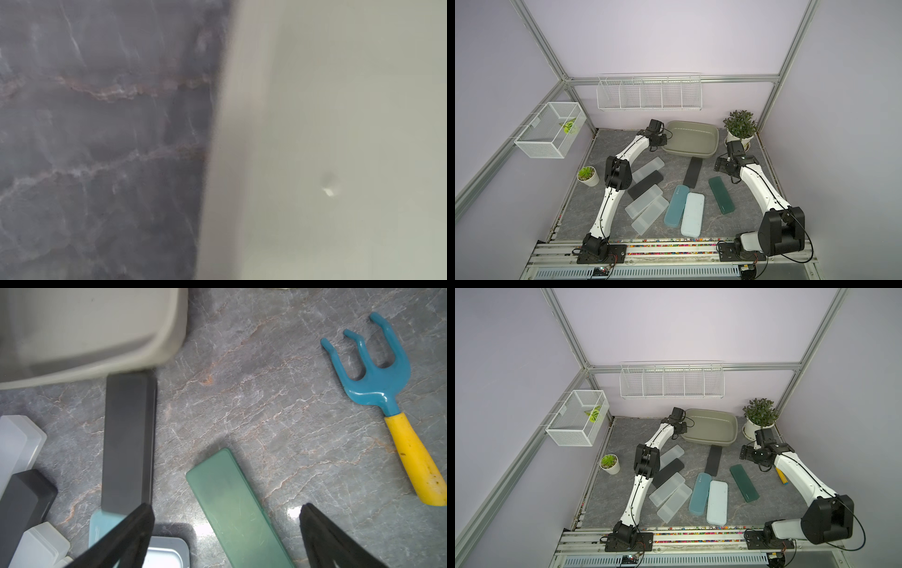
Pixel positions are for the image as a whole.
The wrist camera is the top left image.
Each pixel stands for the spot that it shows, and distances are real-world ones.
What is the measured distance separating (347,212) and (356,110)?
0.107ft

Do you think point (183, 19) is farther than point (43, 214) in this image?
Yes

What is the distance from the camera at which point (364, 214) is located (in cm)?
12.8

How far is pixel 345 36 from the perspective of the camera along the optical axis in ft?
0.42

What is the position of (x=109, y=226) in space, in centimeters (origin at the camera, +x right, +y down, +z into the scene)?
(-4.2, 2.9, 12.9)

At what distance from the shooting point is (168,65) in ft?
0.47

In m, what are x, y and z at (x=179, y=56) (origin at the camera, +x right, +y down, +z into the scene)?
(-0.018, -0.032, 0.144)

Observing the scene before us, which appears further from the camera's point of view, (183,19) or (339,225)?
(183,19)

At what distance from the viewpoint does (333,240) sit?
127 mm

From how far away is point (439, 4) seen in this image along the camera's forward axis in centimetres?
13.3

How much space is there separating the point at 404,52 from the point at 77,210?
0.13 meters

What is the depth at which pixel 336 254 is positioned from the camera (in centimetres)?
12.6

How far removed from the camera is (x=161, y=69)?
0.14 meters

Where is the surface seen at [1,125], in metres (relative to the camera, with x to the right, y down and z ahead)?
(-0.081, -0.005, 0.123)

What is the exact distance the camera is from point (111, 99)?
13.5 centimetres

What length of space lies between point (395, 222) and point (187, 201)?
0.07 metres

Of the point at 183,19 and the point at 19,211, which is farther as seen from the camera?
the point at 183,19

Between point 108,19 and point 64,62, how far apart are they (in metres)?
0.02

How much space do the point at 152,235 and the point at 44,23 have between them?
86 mm

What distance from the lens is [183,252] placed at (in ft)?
0.44

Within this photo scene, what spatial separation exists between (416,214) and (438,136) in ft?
0.09
